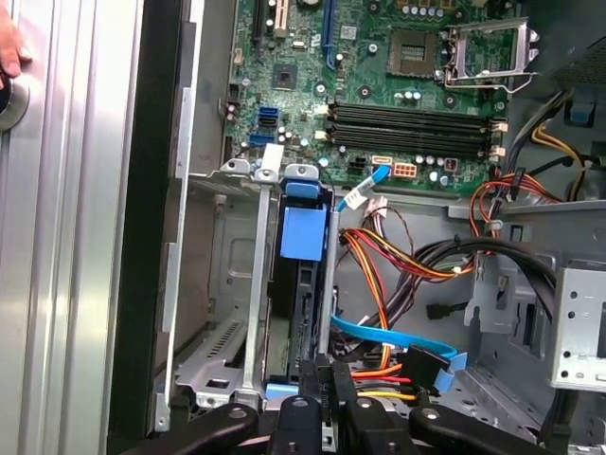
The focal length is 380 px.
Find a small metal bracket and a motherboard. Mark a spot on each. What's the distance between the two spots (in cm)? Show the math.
Small metal bracket: pixel (578, 369), depth ≈ 18.8 cm
Motherboard: pixel (339, 81), depth ≈ 33.2 cm
Gap across the image ≈ 23.0 cm
Depth gap = 33.2 − 18.8 = 14.4 cm
Straight-line distance = √(gap across the image² + depth gap²) = √(23.0² + 14.4²) = 27.1 cm
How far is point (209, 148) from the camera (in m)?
0.308
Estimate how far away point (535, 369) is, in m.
0.255
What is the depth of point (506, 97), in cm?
32.8
